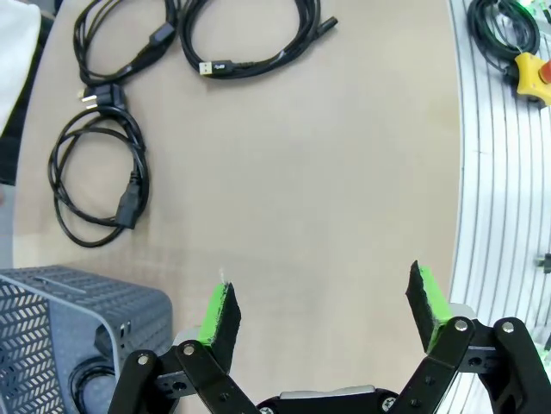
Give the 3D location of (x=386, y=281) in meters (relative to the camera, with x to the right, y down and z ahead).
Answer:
(0.111, 0.071, 0.302)

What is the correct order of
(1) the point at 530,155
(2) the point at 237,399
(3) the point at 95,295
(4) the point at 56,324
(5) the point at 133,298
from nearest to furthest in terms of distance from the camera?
(2) the point at 237,399 → (3) the point at 95,295 → (5) the point at 133,298 → (4) the point at 56,324 → (1) the point at 530,155

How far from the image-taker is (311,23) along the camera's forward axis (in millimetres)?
302

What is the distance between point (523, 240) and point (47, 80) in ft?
2.67

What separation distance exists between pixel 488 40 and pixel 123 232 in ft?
2.11

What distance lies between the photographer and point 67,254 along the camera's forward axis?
34.4 centimetres

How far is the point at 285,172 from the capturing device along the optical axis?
12.36 inches

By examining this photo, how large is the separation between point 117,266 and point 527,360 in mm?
379

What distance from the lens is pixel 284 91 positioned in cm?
31.5

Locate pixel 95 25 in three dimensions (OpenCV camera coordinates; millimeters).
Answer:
(-266, -273, 343)

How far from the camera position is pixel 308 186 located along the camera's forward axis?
311 millimetres

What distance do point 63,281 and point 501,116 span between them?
0.67 metres

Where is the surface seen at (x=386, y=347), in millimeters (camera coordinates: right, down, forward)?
(116, 144, 301)

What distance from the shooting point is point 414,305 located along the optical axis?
0.13 meters

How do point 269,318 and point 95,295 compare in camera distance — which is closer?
point 95,295

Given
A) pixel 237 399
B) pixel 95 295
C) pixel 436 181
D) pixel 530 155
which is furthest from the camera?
pixel 530 155

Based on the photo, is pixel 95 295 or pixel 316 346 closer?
pixel 95 295

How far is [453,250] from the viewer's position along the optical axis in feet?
0.97

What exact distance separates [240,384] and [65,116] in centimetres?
41.3

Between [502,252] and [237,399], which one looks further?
[502,252]

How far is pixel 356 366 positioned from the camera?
30.4cm

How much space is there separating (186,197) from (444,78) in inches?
12.49

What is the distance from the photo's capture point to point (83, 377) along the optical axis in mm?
330
